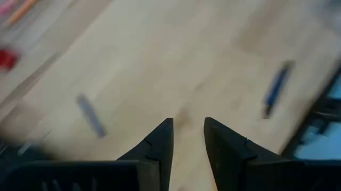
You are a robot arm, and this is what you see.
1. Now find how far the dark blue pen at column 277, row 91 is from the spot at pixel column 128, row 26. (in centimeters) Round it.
35 centimeters
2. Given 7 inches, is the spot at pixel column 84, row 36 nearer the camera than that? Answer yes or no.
no
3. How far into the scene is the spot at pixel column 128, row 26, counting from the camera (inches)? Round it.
13 inches
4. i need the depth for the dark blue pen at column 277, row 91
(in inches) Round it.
15 inches
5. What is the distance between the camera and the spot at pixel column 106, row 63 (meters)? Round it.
0.33 meters
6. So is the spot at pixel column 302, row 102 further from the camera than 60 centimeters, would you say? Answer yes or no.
no
